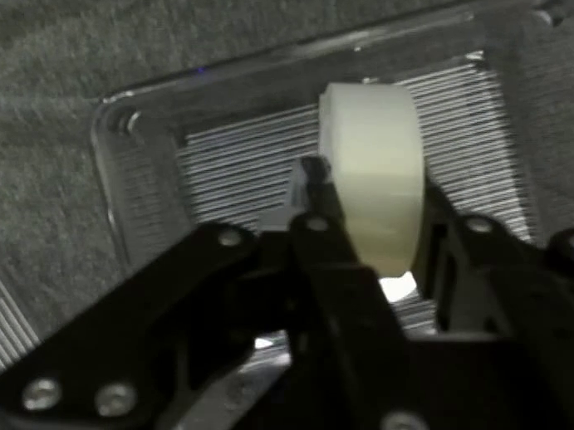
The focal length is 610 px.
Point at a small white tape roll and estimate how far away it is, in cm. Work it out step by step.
Pixel: (370, 124)
Edges: (332, 179), (424, 179)
Span in the image = 424 − 332 = 92 px
Actual span ≈ 2.2 cm
Distance from the camera = focal length × actual span ÷ span in the image = 610 × 2.2 ÷ 92 = 14.6 cm
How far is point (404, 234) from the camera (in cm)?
15.4
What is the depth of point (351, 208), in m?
0.152
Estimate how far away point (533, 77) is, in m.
0.196
